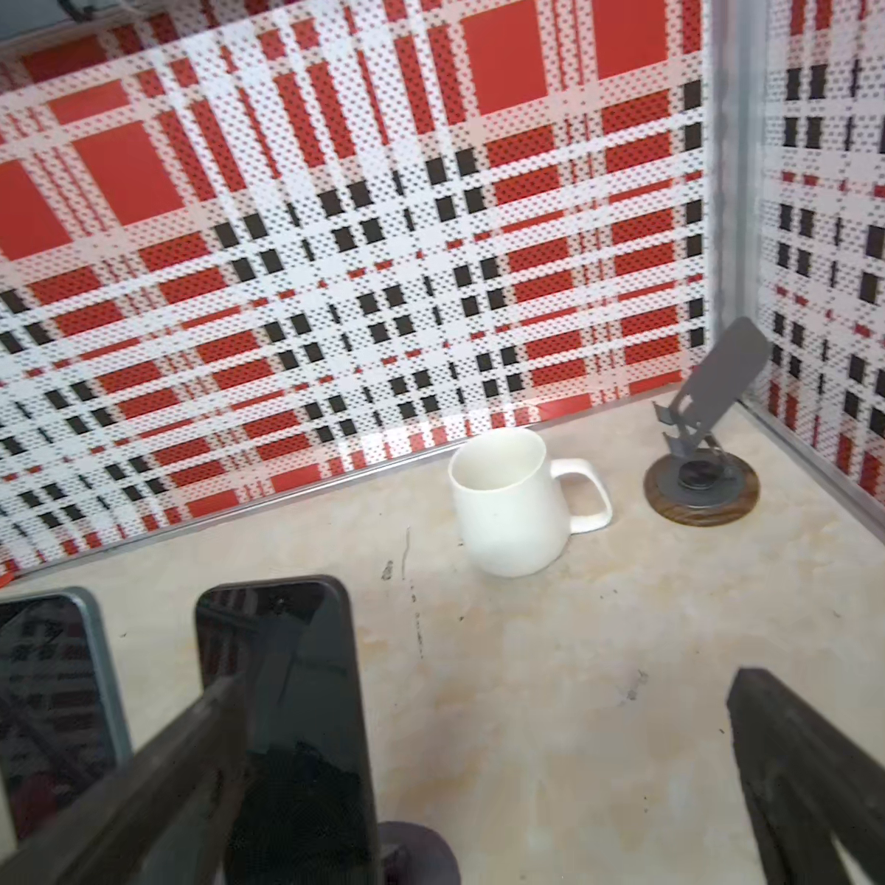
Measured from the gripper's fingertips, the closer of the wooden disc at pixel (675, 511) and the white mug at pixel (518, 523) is the white mug.
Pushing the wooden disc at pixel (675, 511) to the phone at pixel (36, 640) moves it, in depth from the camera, closer
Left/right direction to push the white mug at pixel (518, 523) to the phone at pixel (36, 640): left.
